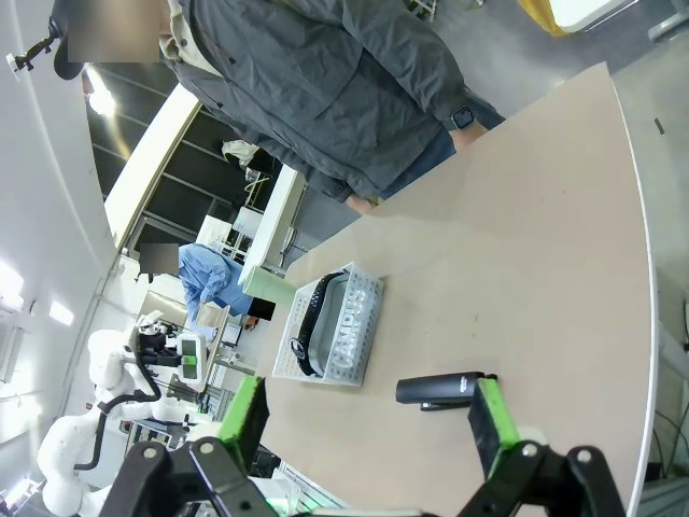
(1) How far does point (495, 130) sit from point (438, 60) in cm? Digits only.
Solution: 14
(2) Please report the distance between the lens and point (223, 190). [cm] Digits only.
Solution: 567
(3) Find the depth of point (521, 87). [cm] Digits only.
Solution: 183
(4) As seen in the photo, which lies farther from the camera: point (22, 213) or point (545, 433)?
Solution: point (22, 213)
